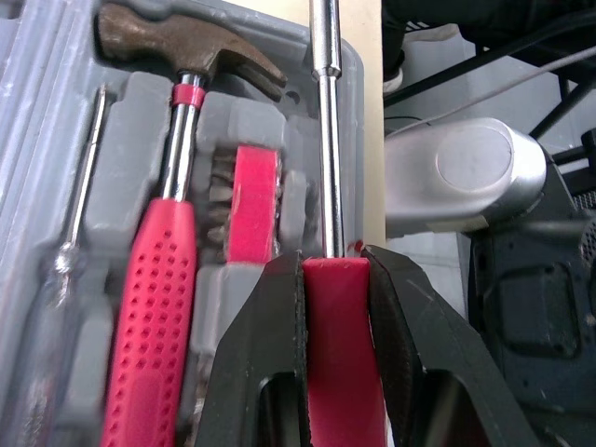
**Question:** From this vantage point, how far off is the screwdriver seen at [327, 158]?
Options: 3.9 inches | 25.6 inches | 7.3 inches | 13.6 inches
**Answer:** 3.9 inches

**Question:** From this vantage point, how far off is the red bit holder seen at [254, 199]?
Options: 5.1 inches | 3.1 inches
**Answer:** 5.1 inches

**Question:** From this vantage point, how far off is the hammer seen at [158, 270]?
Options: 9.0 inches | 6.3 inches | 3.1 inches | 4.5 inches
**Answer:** 4.5 inches

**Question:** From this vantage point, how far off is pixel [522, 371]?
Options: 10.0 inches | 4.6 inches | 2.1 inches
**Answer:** 10.0 inches

